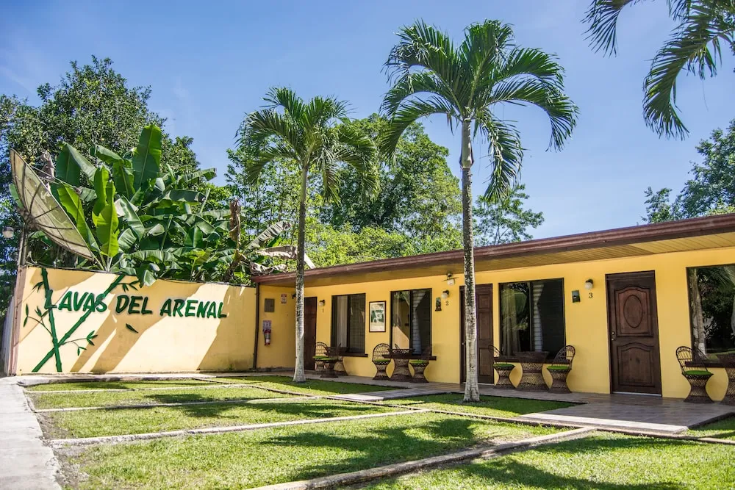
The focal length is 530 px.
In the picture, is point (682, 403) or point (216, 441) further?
point (682, 403)

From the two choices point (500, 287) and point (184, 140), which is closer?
point (500, 287)

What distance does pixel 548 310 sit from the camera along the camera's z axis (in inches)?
415

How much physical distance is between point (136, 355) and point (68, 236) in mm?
3108

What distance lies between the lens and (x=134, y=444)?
466 centimetres

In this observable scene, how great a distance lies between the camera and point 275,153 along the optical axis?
11.6 metres

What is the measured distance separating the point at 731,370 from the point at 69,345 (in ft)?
40.3

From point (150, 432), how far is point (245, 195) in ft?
62.8

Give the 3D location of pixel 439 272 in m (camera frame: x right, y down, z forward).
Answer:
(1.61, 0.63, 11.96)

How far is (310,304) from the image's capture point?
50.8 ft

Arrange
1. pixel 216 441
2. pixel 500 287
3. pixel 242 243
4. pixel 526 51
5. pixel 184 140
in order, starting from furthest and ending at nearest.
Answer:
pixel 184 140 > pixel 242 243 > pixel 500 287 > pixel 526 51 > pixel 216 441

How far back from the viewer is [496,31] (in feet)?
26.1

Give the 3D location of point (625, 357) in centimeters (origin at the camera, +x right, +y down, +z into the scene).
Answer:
(457, 199, 944)

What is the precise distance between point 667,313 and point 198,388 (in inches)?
327

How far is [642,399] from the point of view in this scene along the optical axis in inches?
339

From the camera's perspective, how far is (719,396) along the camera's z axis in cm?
822

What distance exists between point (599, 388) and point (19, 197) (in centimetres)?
1219

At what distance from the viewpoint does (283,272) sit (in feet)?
49.4

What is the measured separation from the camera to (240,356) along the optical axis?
14.5 metres

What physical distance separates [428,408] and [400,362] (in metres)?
4.72

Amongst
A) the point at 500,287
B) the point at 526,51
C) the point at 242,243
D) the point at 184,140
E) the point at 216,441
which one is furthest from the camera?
the point at 184,140

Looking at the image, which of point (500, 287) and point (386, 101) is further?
point (500, 287)

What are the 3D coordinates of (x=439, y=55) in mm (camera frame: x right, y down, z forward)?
(1099, -2879, 8086)
